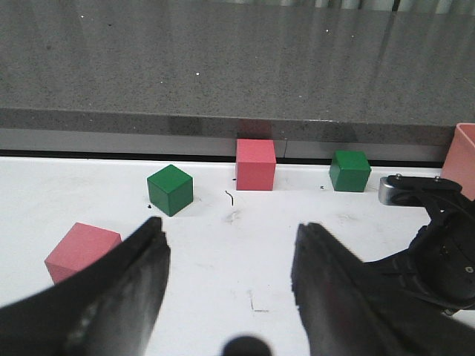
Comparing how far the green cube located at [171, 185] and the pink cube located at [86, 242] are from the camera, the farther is the green cube.
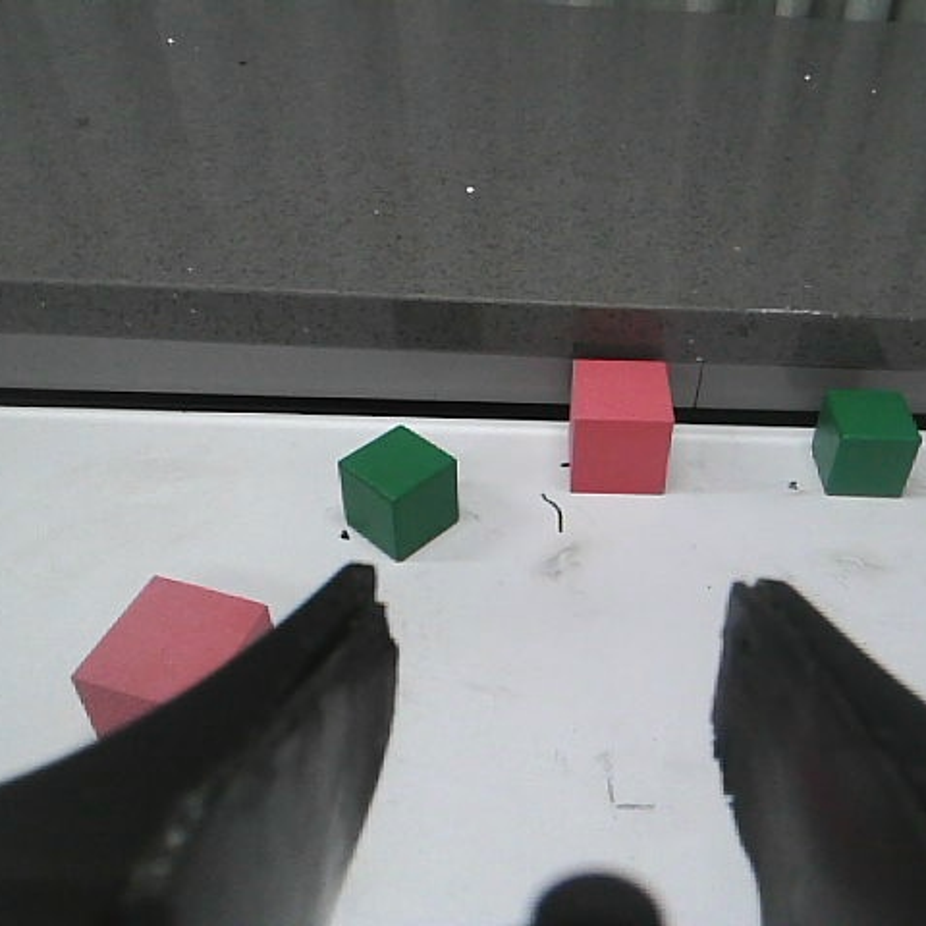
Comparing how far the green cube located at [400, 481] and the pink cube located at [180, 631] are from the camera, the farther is the green cube.
